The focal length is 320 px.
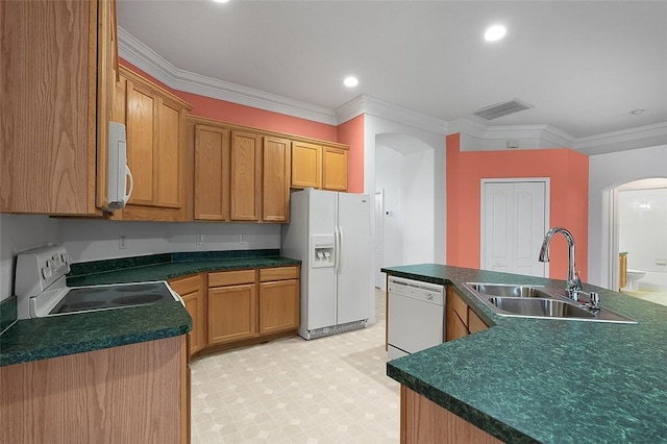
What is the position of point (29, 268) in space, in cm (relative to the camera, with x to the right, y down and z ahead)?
(-135, 21, 141)

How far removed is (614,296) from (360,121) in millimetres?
3151

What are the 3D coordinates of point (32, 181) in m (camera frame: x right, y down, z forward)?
(-1.00, -0.13, 1.05)

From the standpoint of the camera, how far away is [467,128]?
16.1ft

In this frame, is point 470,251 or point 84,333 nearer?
point 84,333

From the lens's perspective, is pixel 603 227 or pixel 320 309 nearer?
pixel 320 309

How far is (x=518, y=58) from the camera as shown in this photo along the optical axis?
310 cm

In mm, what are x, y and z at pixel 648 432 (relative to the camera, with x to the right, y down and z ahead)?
(618, 411, 621)

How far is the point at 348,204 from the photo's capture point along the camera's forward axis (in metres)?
3.77

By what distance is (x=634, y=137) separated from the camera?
5.07m

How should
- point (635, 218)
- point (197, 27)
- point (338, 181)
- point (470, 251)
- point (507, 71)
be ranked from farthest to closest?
1. point (635, 218)
2. point (470, 251)
3. point (338, 181)
4. point (507, 71)
5. point (197, 27)

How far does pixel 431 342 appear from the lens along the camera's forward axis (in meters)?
2.61

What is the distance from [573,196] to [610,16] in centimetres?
307

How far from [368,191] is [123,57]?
112 inches

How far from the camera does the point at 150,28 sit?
264 centimetres

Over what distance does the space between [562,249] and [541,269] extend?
44cm

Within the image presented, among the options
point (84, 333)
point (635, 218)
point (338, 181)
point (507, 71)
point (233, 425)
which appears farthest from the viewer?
point (635, 218)

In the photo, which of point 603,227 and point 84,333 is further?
point 603,227

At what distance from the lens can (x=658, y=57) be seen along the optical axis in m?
3.06

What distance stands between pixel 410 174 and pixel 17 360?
508 centimetres

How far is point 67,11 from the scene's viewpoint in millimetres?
1081

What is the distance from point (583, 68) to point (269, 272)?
390cm

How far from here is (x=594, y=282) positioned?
5.14 m
